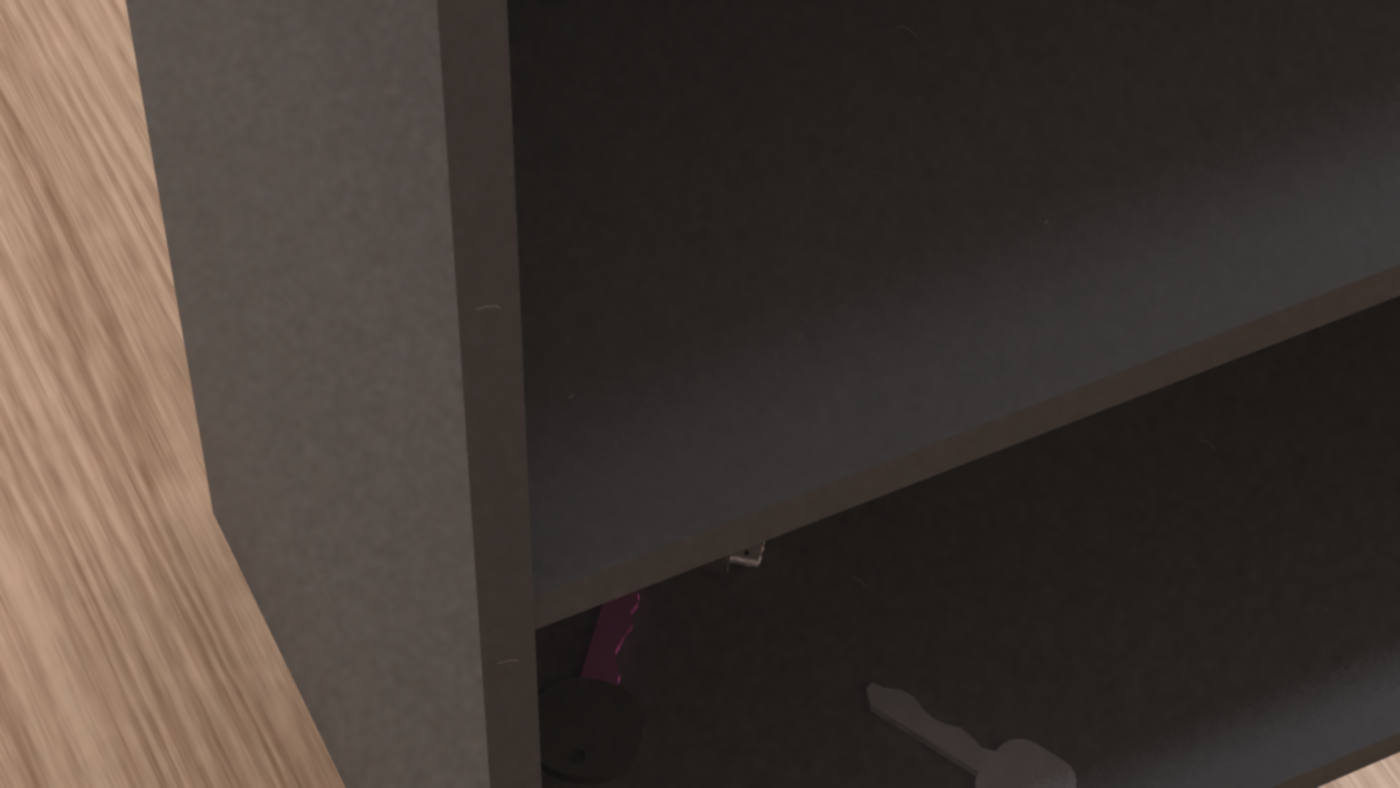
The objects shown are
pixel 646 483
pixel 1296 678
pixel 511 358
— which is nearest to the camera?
pixel 511 358

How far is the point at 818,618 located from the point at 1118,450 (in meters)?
0.086

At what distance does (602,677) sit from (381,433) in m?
0.193

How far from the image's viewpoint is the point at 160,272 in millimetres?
834

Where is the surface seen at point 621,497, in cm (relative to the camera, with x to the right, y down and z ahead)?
(-1.3, 1.7, 56.0)

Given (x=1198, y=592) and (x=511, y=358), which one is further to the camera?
(x=1198, y=592)

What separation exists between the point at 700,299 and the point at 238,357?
13.0 centimetres

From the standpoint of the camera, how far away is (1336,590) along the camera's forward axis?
2.521ft

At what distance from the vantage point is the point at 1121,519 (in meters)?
0.780

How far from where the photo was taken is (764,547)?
773 millimetres

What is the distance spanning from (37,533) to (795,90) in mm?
255

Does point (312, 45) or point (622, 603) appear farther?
point (622, 603)

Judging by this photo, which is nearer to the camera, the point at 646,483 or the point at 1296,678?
the point at 646,483

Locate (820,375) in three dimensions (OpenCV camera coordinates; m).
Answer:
(0.021, -0.003, 0.576)

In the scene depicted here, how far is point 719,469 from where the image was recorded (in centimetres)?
56.4

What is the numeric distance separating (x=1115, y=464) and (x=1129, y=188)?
0.195 meters

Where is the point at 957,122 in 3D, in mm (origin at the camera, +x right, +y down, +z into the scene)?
(47, -49, 613)

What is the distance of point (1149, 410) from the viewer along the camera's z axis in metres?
0.799

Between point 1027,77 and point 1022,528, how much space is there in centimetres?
18.2

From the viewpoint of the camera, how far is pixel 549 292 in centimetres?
58.7

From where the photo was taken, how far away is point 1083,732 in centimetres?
74.4

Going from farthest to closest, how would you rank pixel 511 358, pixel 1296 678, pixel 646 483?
pixel 1296 678, pixel 646 483, pixel 511 358

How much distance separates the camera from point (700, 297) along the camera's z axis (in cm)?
58.7
